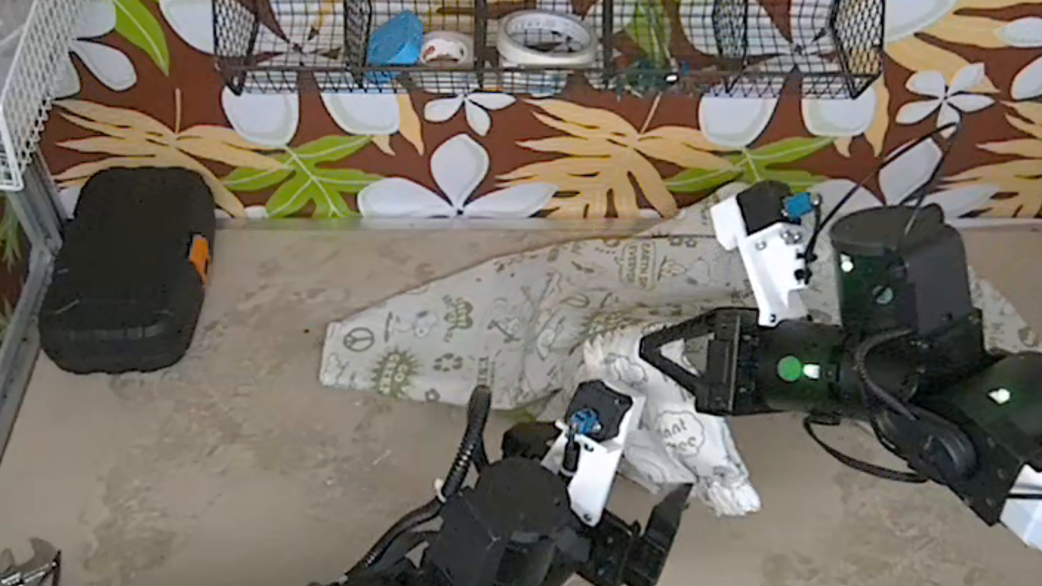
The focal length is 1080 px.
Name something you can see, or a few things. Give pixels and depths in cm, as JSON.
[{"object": "black tool case", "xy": [133, 256], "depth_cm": 112.4}]
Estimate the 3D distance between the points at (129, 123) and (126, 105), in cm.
2.5
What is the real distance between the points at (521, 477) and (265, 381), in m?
0.54
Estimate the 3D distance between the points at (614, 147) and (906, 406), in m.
0.66
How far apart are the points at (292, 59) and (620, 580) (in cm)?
66.2
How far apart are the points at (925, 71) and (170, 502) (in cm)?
86.2
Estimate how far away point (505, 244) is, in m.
1.23
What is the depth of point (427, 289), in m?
1.15
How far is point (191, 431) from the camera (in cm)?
105.8
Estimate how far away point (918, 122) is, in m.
1.16
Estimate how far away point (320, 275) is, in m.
1.20
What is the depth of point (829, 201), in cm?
116.0
